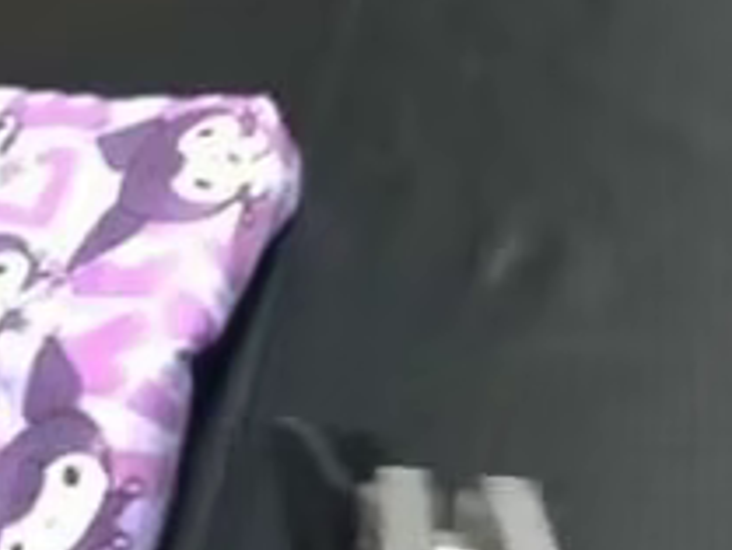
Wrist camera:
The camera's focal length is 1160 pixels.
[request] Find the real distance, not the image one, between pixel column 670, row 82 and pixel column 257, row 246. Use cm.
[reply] distance from pixel column 670, row 82 to pixel column 257, row 246 is roughly 9.4 centimetres
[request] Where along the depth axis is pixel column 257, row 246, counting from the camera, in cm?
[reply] From the viewpoint of this photo, pixel column 257, row 246 is 26.4 centimetres away.
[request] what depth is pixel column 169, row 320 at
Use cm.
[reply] Pixel column 169, row 320 sits 24.1 centimetres from the camera.
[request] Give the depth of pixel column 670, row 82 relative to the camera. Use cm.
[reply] The distance between the lens and pixel column 670, row 82 is 26.5 centimetres.
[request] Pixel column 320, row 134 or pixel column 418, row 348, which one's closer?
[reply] Of pixel column 418, row 348 and pixel column 320, row 134, nearest the camera position is pixel column 418, row 348.
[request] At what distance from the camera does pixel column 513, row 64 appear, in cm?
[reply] The distance from the camera to pixel column 513, row 64 is 28.6 centimetres.
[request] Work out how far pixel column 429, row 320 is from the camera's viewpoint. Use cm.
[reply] In this image, the depth of pixel column 429, row 320 is roughly 25.0 centimetres.
